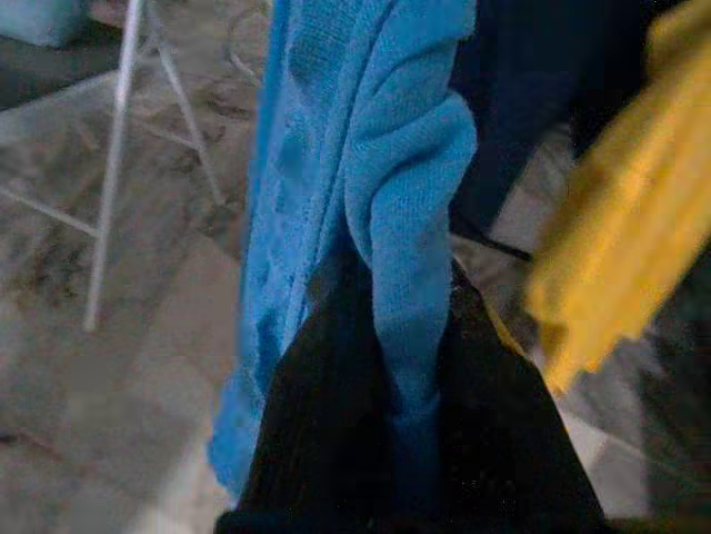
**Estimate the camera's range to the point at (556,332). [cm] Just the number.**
45.6

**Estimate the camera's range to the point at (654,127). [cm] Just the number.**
31.0

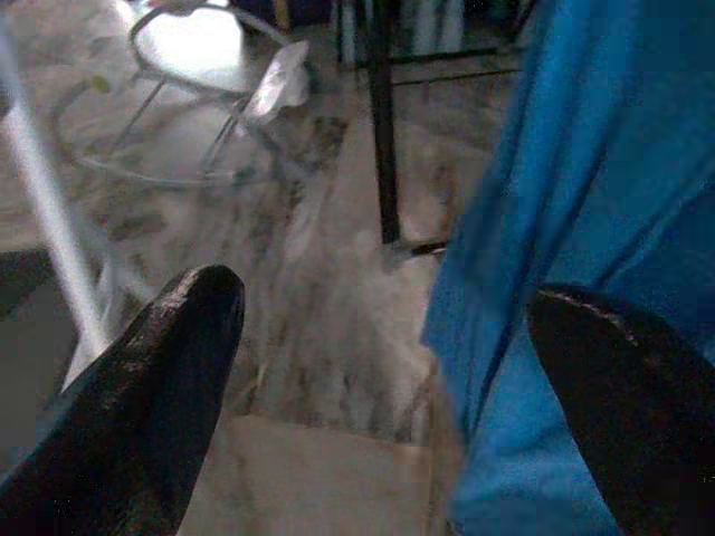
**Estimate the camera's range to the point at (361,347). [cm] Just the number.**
82.7

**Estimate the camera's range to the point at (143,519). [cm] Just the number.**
6.1

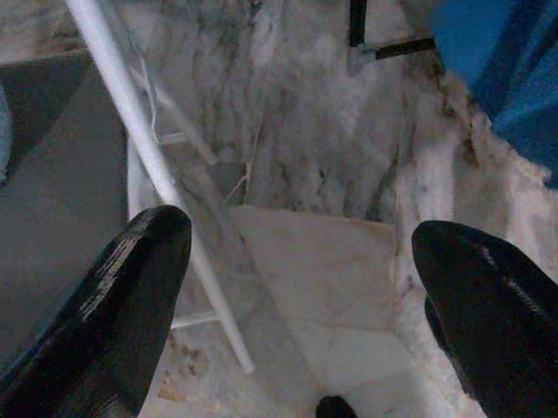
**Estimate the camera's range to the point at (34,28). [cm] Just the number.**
86.7

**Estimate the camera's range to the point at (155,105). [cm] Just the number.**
29.9

